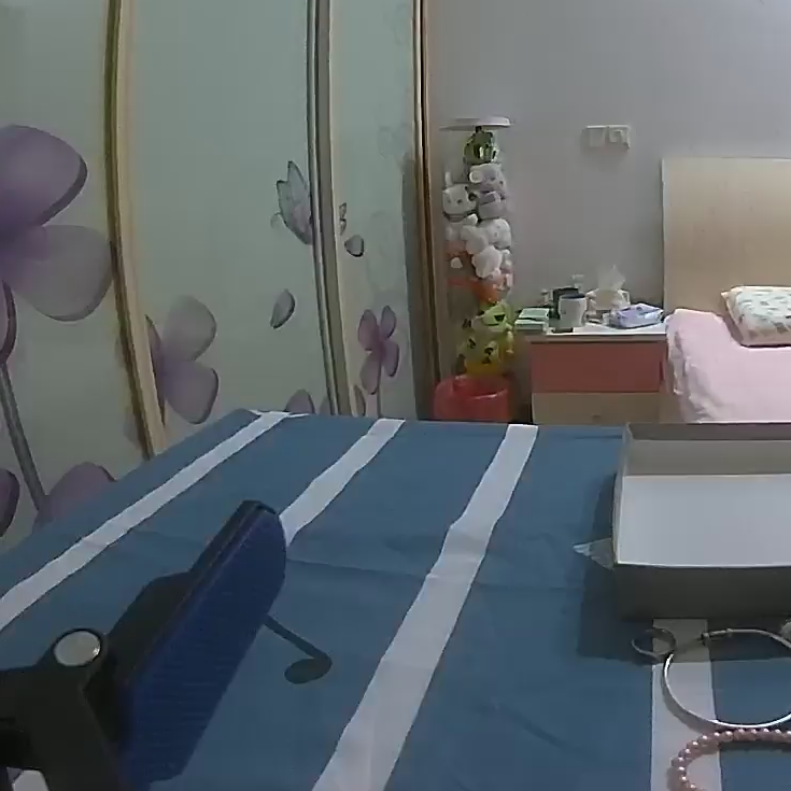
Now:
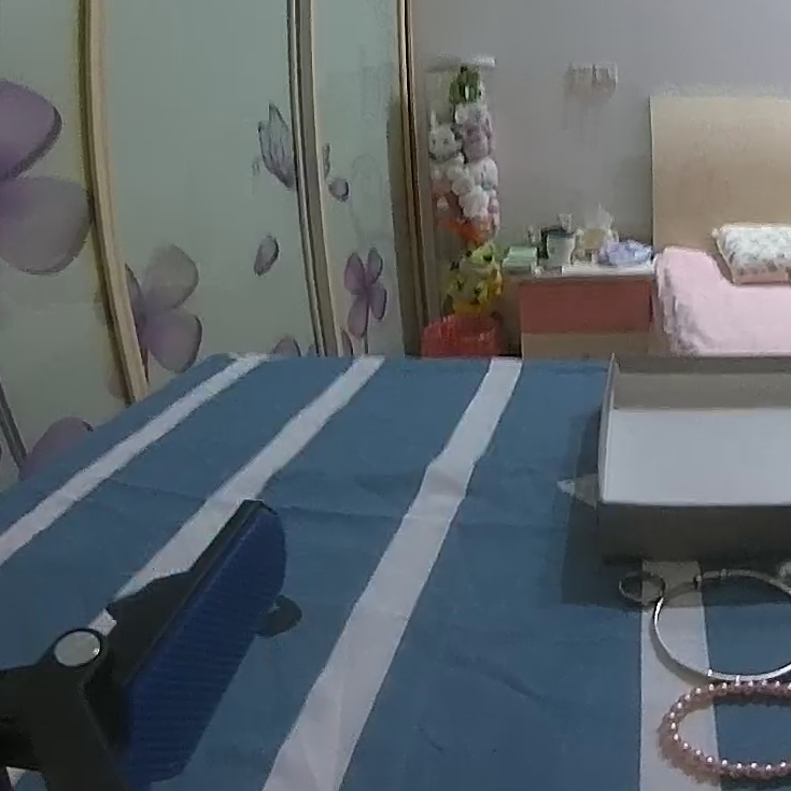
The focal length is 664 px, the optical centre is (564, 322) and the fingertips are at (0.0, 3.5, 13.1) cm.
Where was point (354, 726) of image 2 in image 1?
[385, 767]
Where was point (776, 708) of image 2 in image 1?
[778, 753]
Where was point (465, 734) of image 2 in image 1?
[489, 775]
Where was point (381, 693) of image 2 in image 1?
[409, 738]
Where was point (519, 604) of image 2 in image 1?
[539, 657]
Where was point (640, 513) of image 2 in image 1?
[653, 574]
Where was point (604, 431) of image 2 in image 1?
[618, 495]
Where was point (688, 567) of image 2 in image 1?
[697, 625]
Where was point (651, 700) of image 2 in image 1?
[661, 745]
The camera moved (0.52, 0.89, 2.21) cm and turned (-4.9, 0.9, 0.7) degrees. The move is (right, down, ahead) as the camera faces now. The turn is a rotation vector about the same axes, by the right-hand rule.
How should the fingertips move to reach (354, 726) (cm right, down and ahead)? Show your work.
Same point in image 1: (385, 767)
Lens distortion: too large to triangulate
Depth ~ 20.4 cm
Right of the camera ~ -7.8 cm
Down from the camera ~ 15.0 cm
From the fingertips = (right, down, depth) - fingertips = (-7.8, 15.0, 20.4) - (0.0, 3.5, 13.1) = (-7.8, 11.5, 7.3) cm
Would closing now pinch that exact spot? no
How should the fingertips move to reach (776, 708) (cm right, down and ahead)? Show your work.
Same point in image 1: (778, 753)
Lens distortion: too large to triangulate
Depth ~ 20.9 cm
Right of the camera ~ 7.9 cm
Down from the camera ~ 14.5 cm
From the fingertips = (right, down, depth) - fingertips = (7.9, 14.5, 20.9) - (0.0, 3.5, 13.1) = (7.9, 11.0, 7.8) cm
Would closing now pinch that exact spot? no
